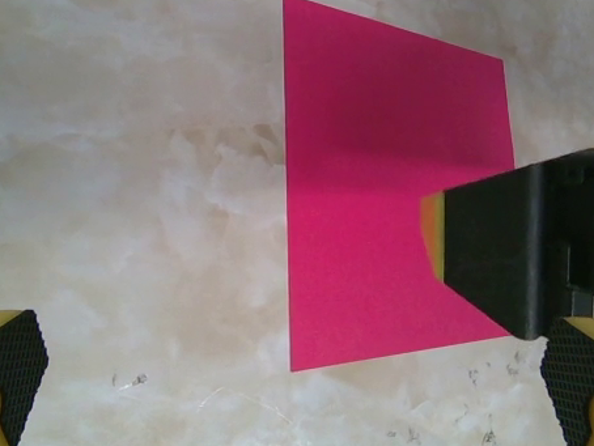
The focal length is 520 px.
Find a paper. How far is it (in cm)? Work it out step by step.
Location: (398, 111)
Endpoints: (396, 29), (403, 352)
Size in the image = √((403 − 396)² + (352 − 29)²) = 323 px
True size ≈ 18.8 cm
Distance from the camera = focal length × true size / size in the image = 520 × 18.8 / 323 = 30.3 cm
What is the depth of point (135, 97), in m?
0.220
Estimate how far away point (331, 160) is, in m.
0.272
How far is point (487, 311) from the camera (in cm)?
18.2
